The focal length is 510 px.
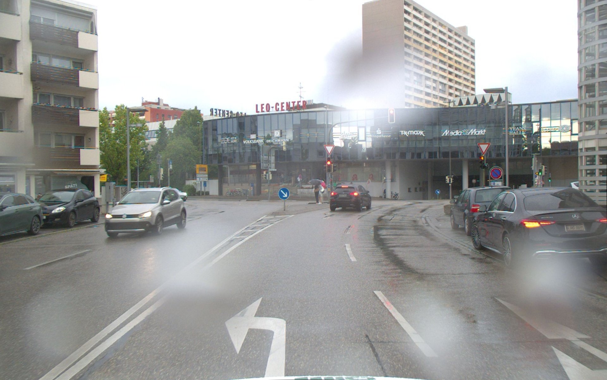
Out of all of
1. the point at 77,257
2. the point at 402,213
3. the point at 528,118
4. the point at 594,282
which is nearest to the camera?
the point at 594,282

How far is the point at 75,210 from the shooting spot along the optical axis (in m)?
21.1

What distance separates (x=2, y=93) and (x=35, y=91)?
13470 mm

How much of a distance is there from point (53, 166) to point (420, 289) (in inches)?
1394

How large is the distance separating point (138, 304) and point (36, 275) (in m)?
3.99

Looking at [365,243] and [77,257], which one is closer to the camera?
[77,257]

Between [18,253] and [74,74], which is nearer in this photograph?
[18,253]

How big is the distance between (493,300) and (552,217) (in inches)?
109

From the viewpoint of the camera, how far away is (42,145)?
42.1 meters

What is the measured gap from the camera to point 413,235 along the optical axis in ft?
52.4

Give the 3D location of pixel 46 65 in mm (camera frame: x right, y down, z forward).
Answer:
(-19348, -8519, 37741)

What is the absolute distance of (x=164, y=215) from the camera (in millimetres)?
16756

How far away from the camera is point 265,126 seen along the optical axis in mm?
25793

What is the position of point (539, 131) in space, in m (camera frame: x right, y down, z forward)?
(31.61, -7.25, 69.84)

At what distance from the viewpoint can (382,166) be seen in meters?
78.5

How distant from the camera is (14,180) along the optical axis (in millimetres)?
25667

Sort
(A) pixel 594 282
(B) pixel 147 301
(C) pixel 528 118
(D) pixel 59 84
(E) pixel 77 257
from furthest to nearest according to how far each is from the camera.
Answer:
1. (C) pixel 528 118
2. (D) pixel 59 84
3. (E) pixel 77 257
4. (A) pixel 594 282
5. (B) pixel 147 301

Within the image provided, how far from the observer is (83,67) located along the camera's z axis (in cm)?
4015

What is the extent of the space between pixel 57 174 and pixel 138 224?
79.5ft

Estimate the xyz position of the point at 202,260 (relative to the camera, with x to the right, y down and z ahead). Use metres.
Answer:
(-2.14, 1.41, 10.32)

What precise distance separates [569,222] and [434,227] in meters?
10.3

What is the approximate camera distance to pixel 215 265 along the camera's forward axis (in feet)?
31.7

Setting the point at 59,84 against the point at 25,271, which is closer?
the point at 25,271
